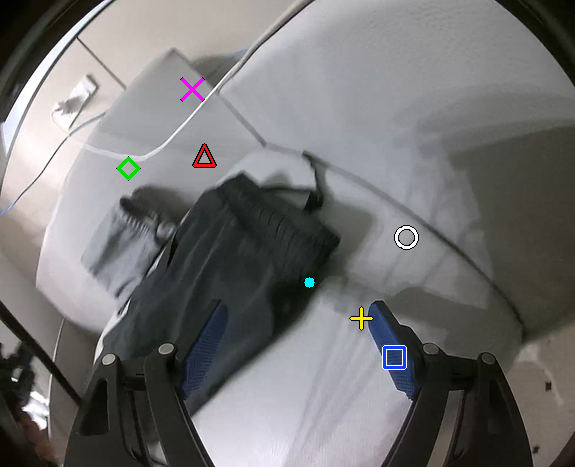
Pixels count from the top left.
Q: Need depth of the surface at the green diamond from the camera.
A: The distance between the camera and the surface at the green diamond comes out to 46.3 centimetres.
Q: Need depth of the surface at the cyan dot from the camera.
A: The scene depth at the surface at the cyan dot is 21.9 centimetres.
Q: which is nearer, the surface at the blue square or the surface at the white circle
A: When the surface at the blue square and the surface at the white circle are compared by distance to the camera, the closer is the surface at the blue square.
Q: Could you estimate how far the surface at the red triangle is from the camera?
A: From the lens, the surface at the red triangle is about 52.9 centimetres away.
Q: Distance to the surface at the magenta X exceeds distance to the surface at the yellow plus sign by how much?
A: Relative to the camera, the surface at the magenta X is deeper than the surface at the yellow plus sign by 26.5 centimetres.
